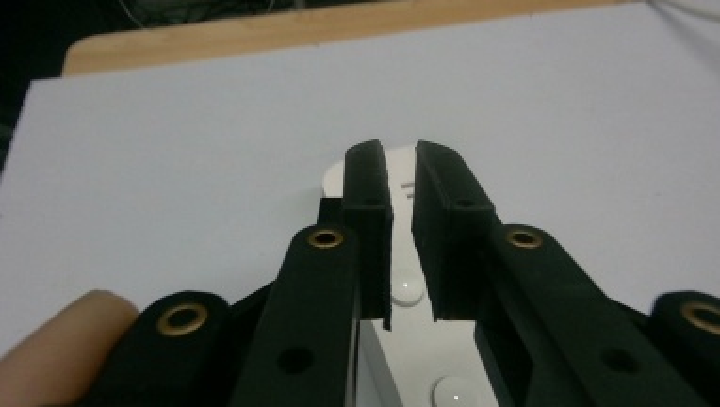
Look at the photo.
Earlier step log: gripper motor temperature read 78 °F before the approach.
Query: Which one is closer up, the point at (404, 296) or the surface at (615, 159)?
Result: The point at (404, 296)
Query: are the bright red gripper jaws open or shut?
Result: Slightly open, but they're black, not red.
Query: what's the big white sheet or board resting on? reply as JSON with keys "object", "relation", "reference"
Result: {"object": "white sheet or board", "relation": "on", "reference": "light wooden surface"}
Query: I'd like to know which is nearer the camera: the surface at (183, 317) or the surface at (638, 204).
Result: The surface at (183, 317)
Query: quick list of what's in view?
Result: A black gripper, a white device with round bumps, a white sheet or board, a light wooden edge, and what looks like a fingertip at lower left.
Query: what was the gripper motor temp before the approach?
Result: 78 °F
